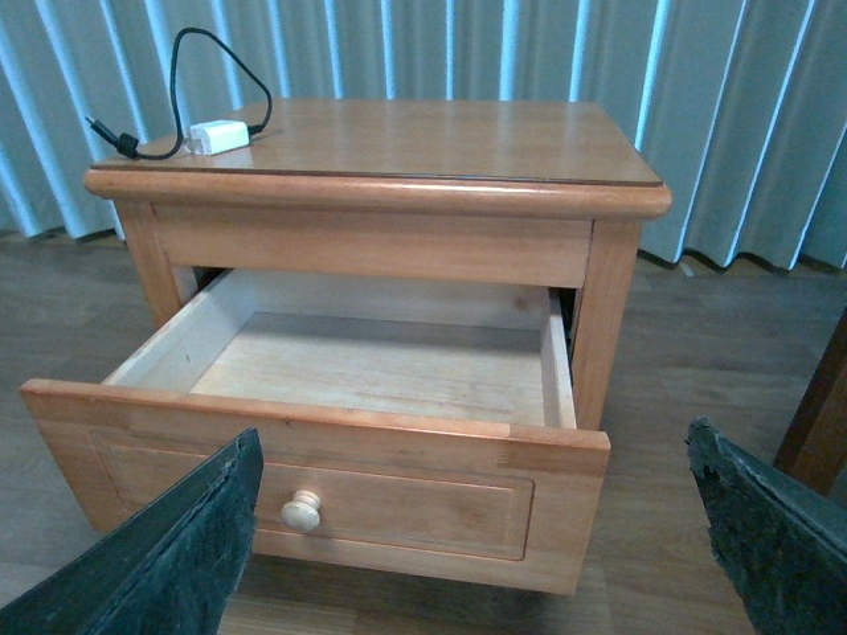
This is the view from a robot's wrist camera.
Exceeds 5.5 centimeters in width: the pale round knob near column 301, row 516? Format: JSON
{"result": false}

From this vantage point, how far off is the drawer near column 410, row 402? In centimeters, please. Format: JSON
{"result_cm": 48.5}

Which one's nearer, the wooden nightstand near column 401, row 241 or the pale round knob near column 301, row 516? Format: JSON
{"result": "pale round knob"}

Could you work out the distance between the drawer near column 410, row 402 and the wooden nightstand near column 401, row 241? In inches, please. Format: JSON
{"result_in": 5.9}

